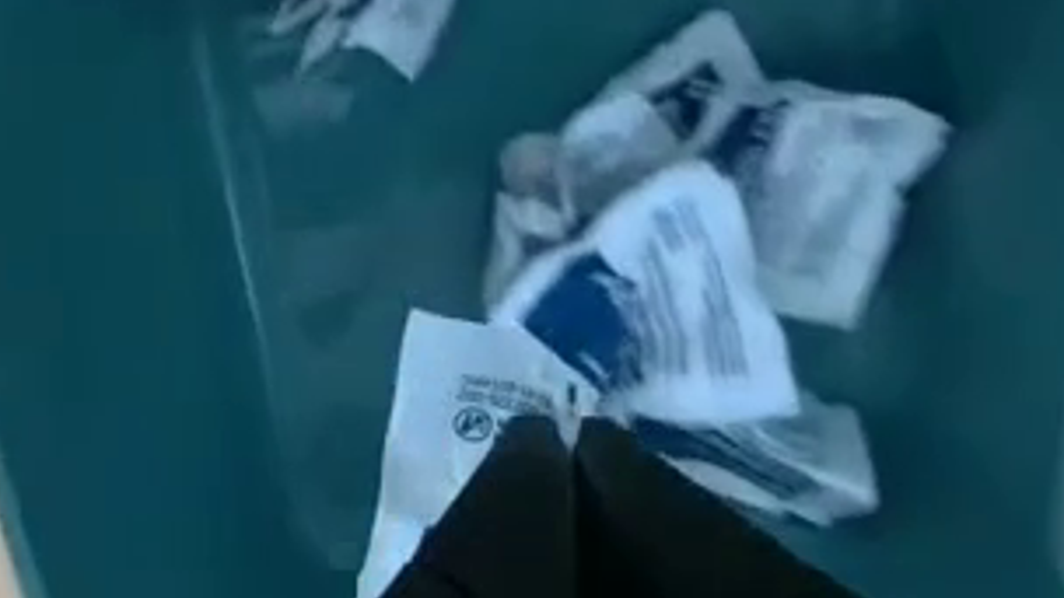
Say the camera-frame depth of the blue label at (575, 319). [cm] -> About 18.9 cm from the camera.
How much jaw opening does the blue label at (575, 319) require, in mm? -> 19 mm or so.
